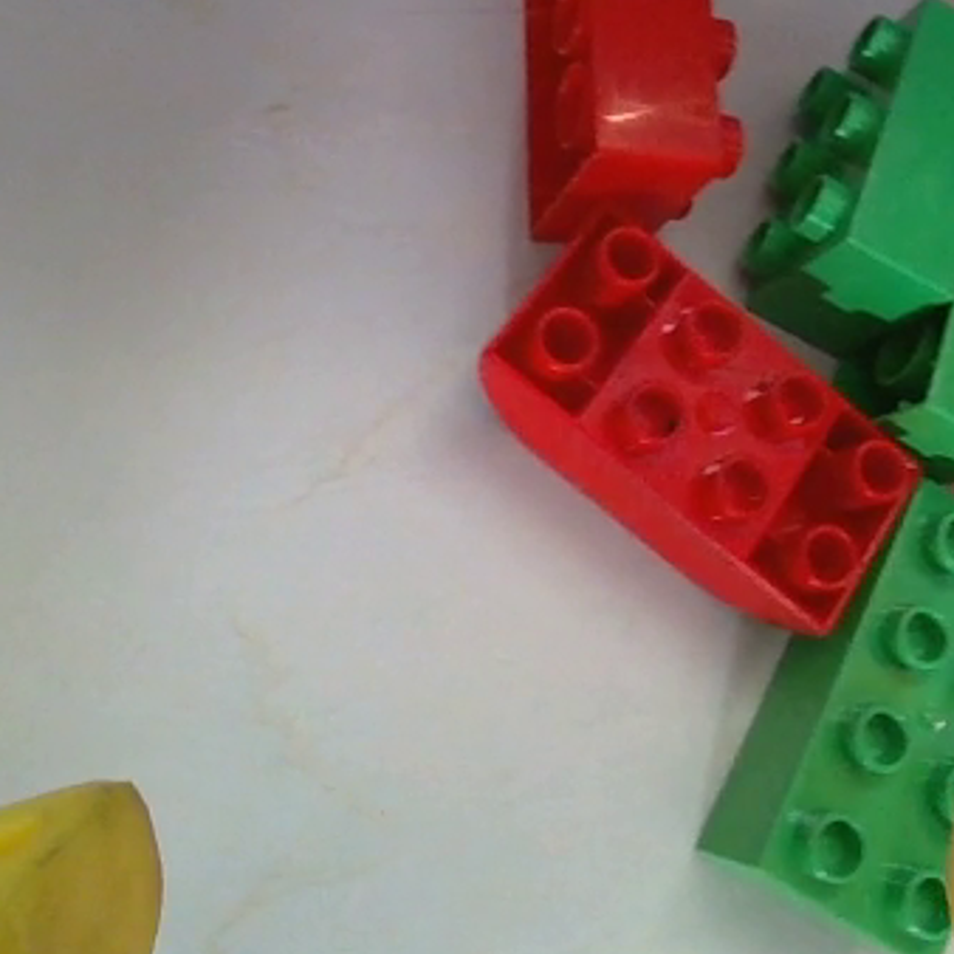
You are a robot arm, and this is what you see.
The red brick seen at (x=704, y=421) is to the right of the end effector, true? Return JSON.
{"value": true}
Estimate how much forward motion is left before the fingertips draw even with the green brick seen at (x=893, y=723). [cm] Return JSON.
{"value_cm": 5.4}
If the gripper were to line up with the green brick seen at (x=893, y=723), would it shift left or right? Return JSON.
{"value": "right"}
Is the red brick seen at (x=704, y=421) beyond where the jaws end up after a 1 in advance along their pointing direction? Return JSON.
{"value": true}
